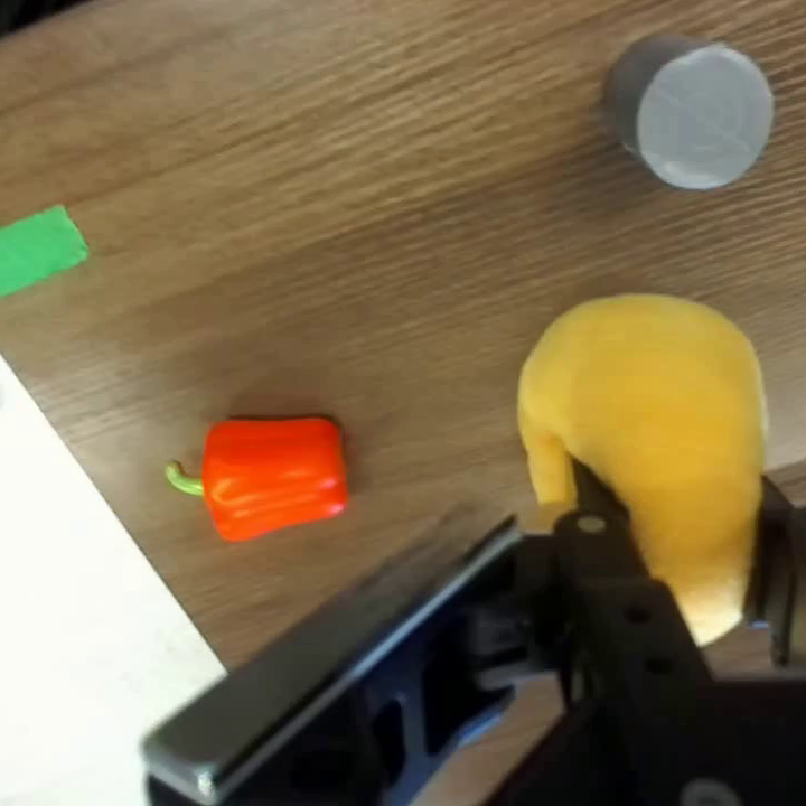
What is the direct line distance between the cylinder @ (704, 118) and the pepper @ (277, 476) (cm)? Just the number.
22.4

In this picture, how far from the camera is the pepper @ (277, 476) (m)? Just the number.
0.353

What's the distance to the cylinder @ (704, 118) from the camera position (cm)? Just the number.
24.9

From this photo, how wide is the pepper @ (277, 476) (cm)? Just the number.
5.2

